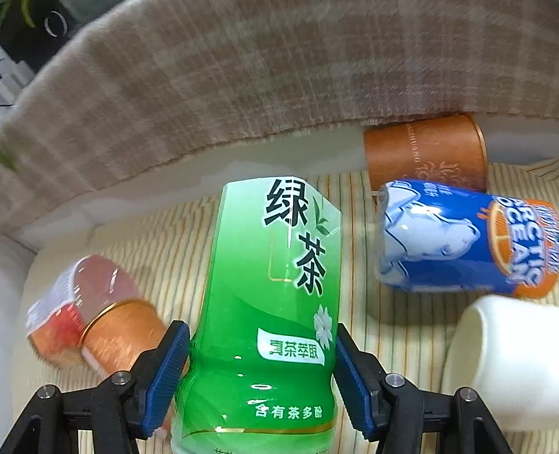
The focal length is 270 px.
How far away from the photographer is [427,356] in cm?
13.9

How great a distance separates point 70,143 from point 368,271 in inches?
10.33

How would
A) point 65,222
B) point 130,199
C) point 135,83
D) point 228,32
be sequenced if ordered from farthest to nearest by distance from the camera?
1. point 65,222
2. point 130,199
3. point 135,83
4. point 228,32

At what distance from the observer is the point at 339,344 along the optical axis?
0.095 metres

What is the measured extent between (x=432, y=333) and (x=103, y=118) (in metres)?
0.278

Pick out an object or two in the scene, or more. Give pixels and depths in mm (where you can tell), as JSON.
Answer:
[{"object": "white cup", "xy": [524, 358]}, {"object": "blue Arctic Ocean cup", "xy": [467, 244], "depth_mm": 113}, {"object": "green tea cup", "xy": [270, 301], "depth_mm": 86}, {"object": "striped cloth", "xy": [362, 314], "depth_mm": 166}]

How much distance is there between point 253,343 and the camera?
79mm

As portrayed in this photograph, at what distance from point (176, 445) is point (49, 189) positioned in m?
0.295

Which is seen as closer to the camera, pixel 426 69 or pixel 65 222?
pixel 426 69

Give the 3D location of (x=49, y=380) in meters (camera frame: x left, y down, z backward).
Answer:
(0.274, 0.178, -0.194)

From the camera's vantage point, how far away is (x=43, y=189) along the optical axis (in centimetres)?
21.7

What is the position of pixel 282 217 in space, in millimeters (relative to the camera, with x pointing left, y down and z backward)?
(-1, -4, -101)

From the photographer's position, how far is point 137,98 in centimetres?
15.2

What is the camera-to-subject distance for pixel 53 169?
0.194 metres

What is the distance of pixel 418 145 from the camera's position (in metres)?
0.155

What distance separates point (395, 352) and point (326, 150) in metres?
0.156

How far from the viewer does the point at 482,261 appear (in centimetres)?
11.2

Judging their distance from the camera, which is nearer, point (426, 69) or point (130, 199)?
point (426, 69)
